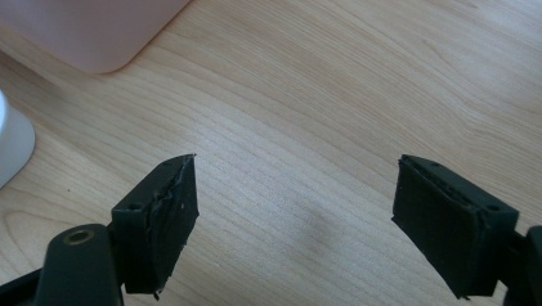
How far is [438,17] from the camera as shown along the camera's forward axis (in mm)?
202

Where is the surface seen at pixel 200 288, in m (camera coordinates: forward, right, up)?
(0.126, -0.032, -0.062)

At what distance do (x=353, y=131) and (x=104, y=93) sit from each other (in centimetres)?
14.2

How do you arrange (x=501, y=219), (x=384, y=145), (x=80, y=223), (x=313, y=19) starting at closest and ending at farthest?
1. (x=501, y=219)
2. (x=80, y=223)
3. (x=384, y=145)
4. (x=313, y=19)

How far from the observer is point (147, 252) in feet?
0.212

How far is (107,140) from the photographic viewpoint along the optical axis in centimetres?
14.6

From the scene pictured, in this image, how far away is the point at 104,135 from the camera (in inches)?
5.79

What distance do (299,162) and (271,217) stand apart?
0.110 feet

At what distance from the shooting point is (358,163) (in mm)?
155

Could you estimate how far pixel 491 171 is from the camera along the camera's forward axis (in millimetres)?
162

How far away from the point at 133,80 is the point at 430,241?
0.163 meters

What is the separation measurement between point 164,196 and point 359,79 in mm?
145

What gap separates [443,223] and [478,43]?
0.187 metres

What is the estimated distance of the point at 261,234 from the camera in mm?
137

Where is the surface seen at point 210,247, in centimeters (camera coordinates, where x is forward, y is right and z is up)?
(13.3, -2.9, -4.5)

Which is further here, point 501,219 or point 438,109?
point 438,109

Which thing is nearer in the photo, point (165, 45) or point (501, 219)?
point (501, 219)

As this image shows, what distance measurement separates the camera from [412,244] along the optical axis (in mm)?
143

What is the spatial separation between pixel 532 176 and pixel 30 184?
0.273m

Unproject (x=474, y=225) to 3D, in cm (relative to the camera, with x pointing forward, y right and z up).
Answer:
(6.2, 4.6, -1.6)

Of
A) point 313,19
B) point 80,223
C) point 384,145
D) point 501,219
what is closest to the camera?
point 501,219

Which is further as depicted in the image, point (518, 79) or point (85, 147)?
point (518, 79)

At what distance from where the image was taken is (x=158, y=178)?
0.254 ft
